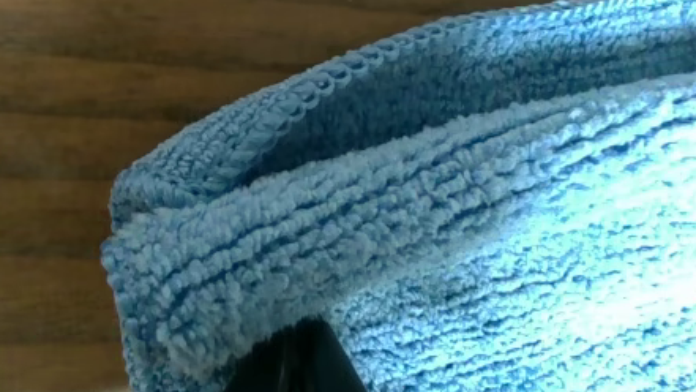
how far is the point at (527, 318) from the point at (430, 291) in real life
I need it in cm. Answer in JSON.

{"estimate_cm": 2.3}

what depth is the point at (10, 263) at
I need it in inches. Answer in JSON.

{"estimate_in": 3.0}

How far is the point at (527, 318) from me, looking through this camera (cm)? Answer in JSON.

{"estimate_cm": 10.5}

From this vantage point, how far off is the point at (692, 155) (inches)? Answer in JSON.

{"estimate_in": 3.9}

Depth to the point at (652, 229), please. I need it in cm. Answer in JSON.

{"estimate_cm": 10.8}

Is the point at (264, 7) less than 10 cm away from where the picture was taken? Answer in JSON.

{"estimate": true}

